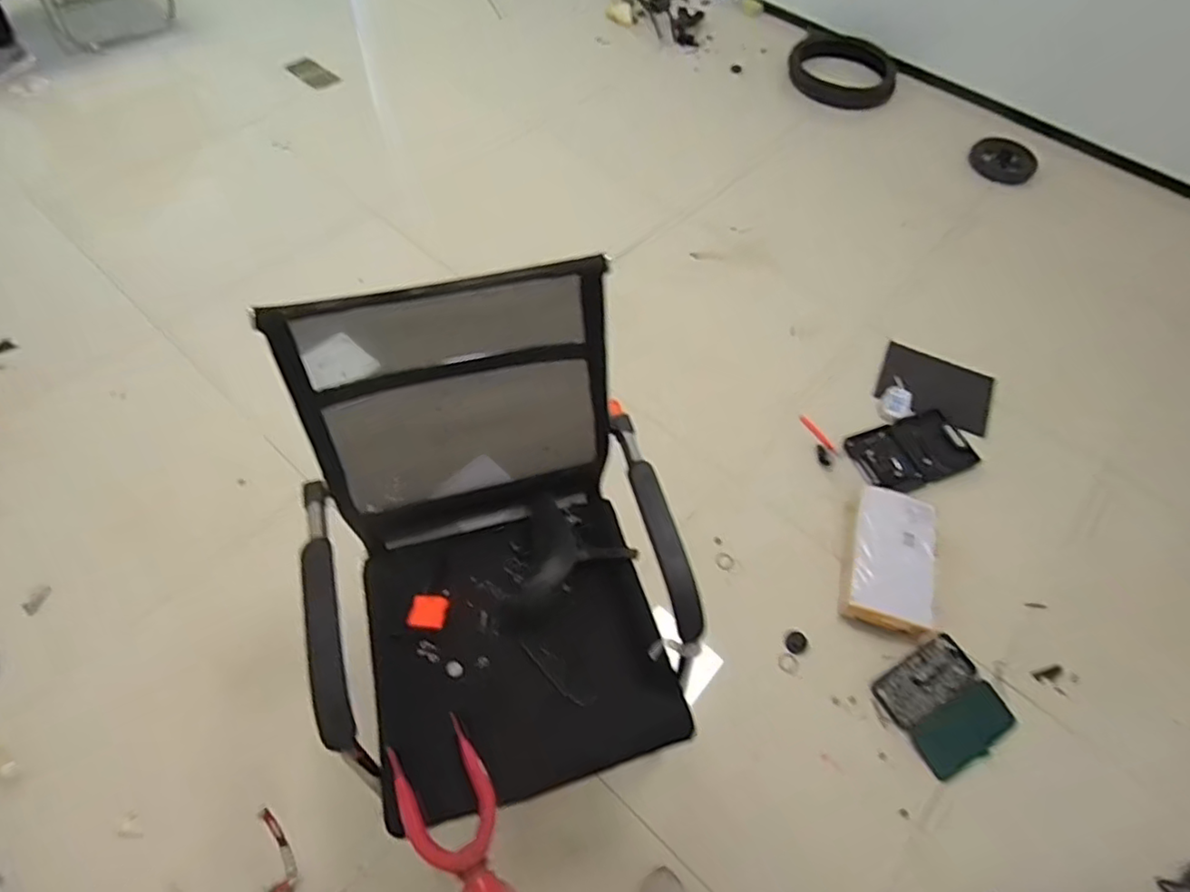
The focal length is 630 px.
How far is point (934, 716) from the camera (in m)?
1.43
